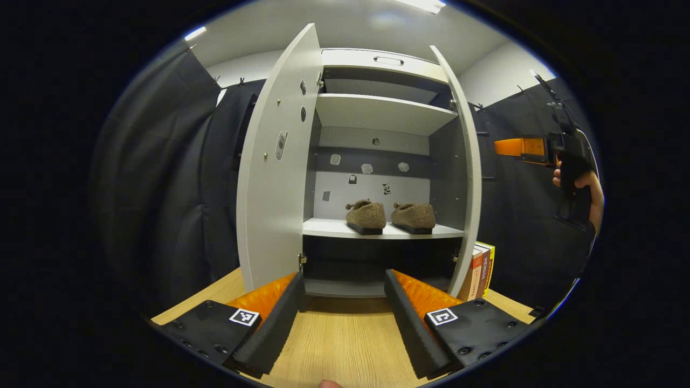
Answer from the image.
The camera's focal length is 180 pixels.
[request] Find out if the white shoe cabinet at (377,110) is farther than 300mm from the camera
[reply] Yes.
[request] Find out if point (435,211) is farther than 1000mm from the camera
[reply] No.
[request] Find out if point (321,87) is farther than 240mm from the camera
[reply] Yes.
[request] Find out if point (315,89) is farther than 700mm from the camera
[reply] No.
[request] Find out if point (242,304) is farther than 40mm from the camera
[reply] Yes.
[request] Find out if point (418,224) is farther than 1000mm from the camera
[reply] No.
